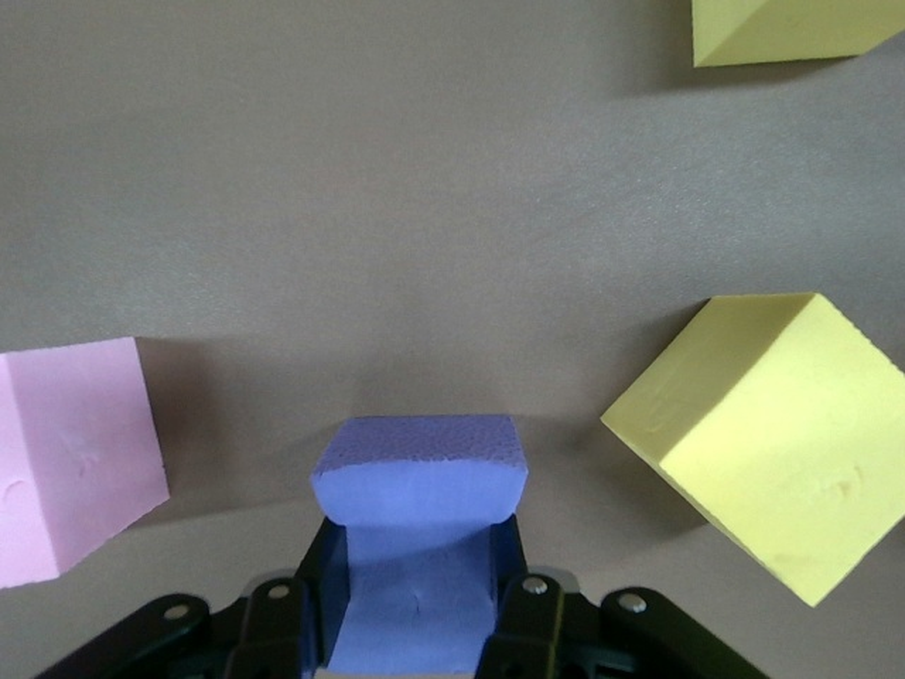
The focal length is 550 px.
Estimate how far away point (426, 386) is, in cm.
20.3
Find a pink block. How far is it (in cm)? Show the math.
Position in the image: (79, 451)
Opposite edges: (59, 348), (86, 555)
Size in the image = √((86 − 59)² + (555 − 348)²) = 209 px
True size ≈ 6.1 cm
Distance from the camera = focal length × true size ÷ size in the image = 550 × 6.1 ÷ 209 = 16.1 cm
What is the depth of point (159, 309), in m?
0.20
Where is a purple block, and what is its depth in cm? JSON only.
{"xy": [419, 487], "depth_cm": 14.2}
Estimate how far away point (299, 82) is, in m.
0.20
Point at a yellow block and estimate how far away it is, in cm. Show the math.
Position in the image: (768, 413)
Opposite edges: (705, 516), (868, 341)
Size in the image = √((868 − 705)² + (516 − 341)²) = 239 px
True size ≈ 6.3 cm
Distance from the camera = focal length × true size ÷ size in the image = 550 × 6.3 ÷ 239 = 14.5 cm
